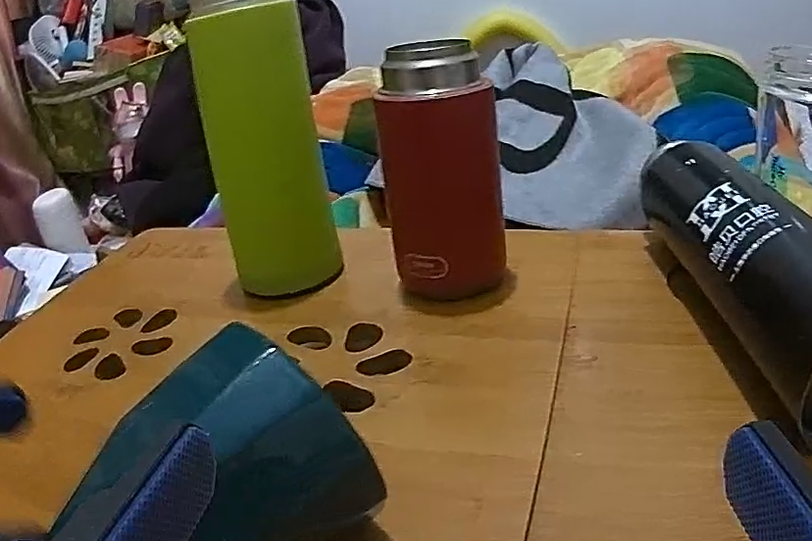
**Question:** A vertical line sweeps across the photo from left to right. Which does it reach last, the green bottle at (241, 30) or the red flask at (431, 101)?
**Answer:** the red flask

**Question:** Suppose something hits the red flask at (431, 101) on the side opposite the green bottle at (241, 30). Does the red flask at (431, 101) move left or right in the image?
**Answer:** left

